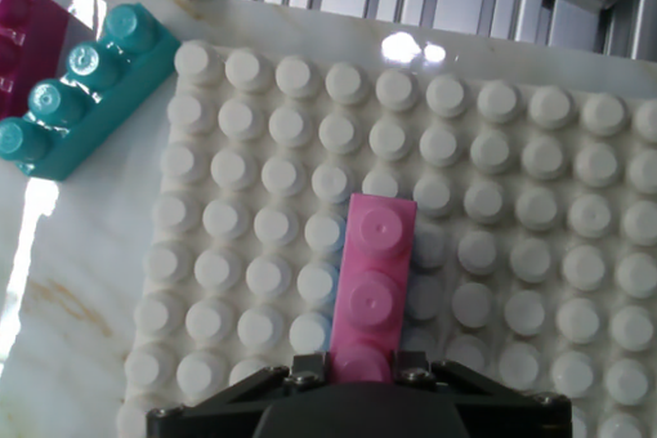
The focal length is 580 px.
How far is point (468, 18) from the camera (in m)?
0.40
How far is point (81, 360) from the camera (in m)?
0.39
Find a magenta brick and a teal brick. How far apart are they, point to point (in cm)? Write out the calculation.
Magenta brick: pixel (12, 47), depth ≈ 36.3 cm
Teal brick: pixel (80, 104), depth ≈ 35.6 cm
Difference in the image plane ≈ 5.9 cm
Depth difference = 36.3 - 35.6 = 0.7 cm
Straight-line distance = √(difference in the image plane² + depth difference²) = √(5.9² + 0.7²) = 5.9 cm
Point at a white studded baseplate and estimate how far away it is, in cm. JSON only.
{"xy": [590, 285], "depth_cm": 34.7}
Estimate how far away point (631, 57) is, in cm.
40.0
